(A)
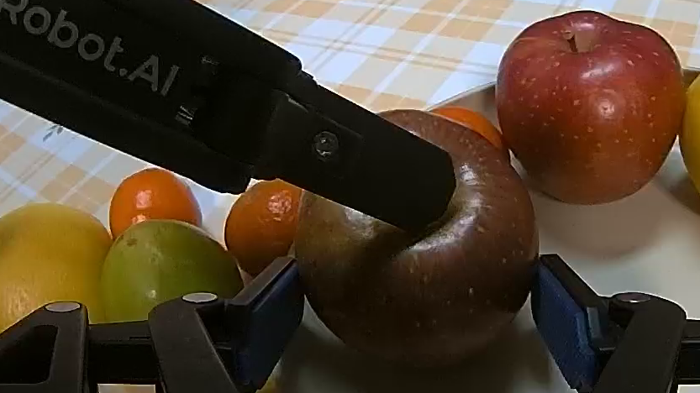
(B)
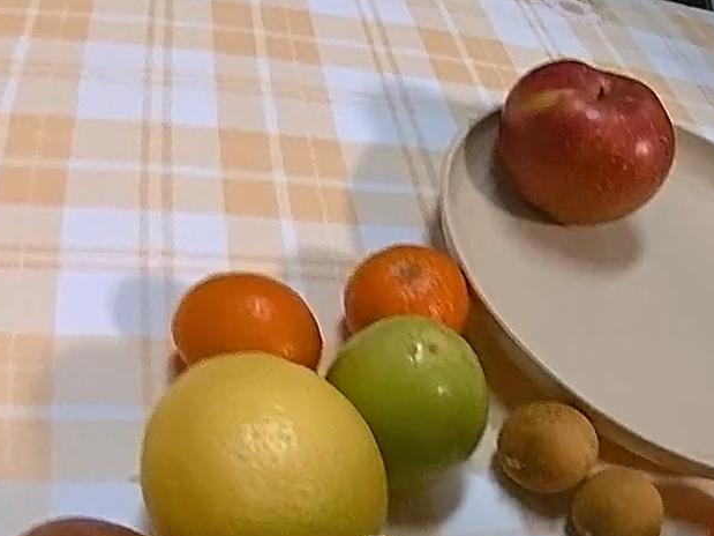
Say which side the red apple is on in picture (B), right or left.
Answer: Right.
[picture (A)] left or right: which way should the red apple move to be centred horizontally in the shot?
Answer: Left.
